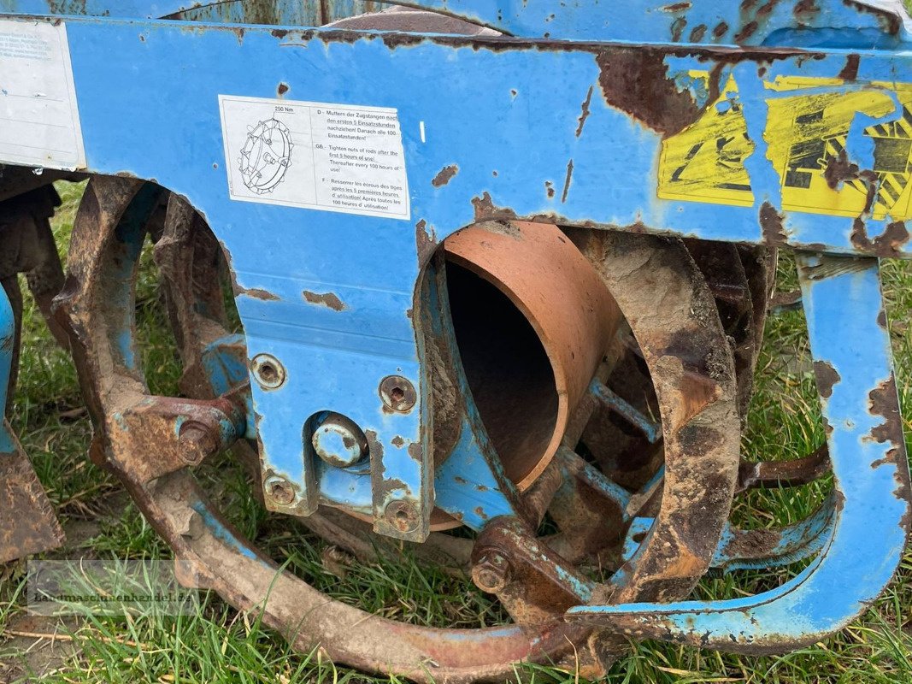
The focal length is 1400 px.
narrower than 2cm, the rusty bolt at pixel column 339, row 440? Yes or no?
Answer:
no
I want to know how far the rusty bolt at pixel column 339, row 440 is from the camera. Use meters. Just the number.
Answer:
1.117
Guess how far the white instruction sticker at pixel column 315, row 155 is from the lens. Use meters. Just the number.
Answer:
1.016
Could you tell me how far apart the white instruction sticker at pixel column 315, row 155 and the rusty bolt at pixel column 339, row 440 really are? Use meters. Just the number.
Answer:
0.237
